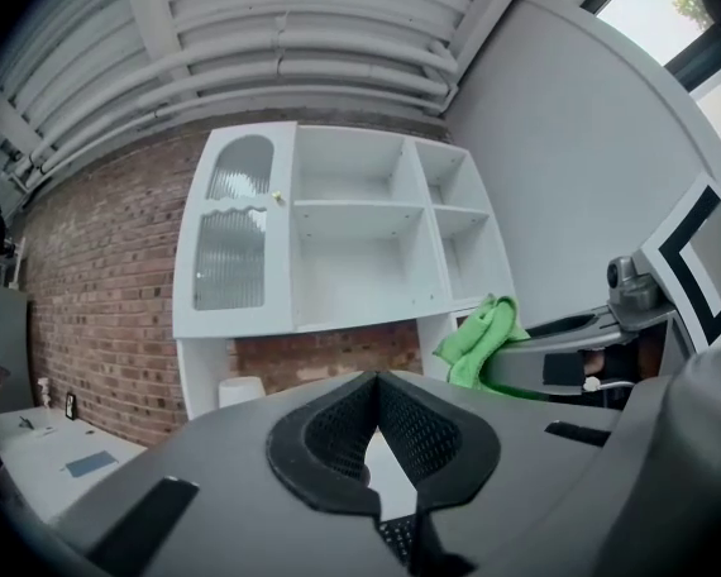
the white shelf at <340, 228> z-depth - 633 mm
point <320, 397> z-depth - 80 mm
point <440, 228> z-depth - 702 mm
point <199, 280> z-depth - 387 mm
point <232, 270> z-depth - 408 mm
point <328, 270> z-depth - 704 mm
